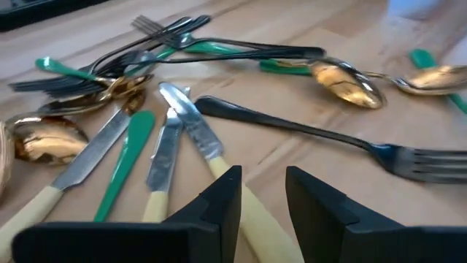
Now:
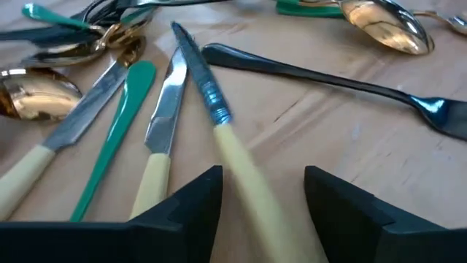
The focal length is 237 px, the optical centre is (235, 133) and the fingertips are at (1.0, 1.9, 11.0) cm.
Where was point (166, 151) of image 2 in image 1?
[165, 190]
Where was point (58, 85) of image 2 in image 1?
[67, 131]
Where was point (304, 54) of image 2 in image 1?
[282, 106]
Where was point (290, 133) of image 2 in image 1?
[272, 174]
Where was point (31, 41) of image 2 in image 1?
[44, 91]
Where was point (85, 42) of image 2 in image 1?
[92, 92]
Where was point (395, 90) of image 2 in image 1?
[356, 138]
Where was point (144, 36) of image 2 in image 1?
[144, 90]
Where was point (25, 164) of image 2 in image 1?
[36, 203]
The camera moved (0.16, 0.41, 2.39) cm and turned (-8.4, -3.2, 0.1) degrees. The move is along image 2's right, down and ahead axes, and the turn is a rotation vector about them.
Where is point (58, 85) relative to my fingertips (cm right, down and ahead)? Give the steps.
In image 1: (67, 131)
Lens distortion: small
With the camera's turn undone = (67, 131) rotated by (8.4, 3.2, -0.1) degrees = (84, 97)
Shift in x = 84 − 58 = 26 px
Pixels from centre = 84 − 235 = -151 px
Depth = (focal length × move right − pixels from centre × move ahead) / shift = (237 × 0.16 − (-151) × 2.39) / 26 = (37.92 − (-360.89)) / 26 = 398.81 / 26 = 15.3 cm
Right of the camera ≈ -11.6 cm
Down from the camera ≈ -3.2 cm
From the fingertips = (right, down, depth) − fingertips = (-11.6, -3.2, 15.3) − (1.0, 1.9, 11.0) = (-12.6, -5.1, 4.3) cm
Would the fingertips close on that exact spot? no
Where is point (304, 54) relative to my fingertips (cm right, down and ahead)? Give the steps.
In image 1: (282, 106)
Lens distortion: small
With the camera's turn undone = (282, 106) rotated by (8.4, 3.2, -0.1) degrees = (297, 69)
Shift in y = 69 − 54 = 15 px
Pixels from centre = 69 − 133 = -64 px
Depth = (focal length × move down − pixels from centre × move ahead) / shift = (237 × 0.41 − (-64) × 2.39) / 15 = (97.17 − (-152.96)) / 15 = 250.13 / 15 = 16.7 cm
Right of the camera = (x − centre x) × depth / focal length = (304 − 235) × 16.7 / 237 = 4.9 cm
Down from the camera = (y − centre y) × depth / focal length = (54 − 133) × 16.7 / 237 = -5.6 cm
From the fingertips = (right, down, depth) − fingertips = (4.9, -5.6, 16.7) − (1.0, 1.9, 11.0) = (3.9, -7.5, 5.7) cm
Would the fingertips close on that exact spot? no
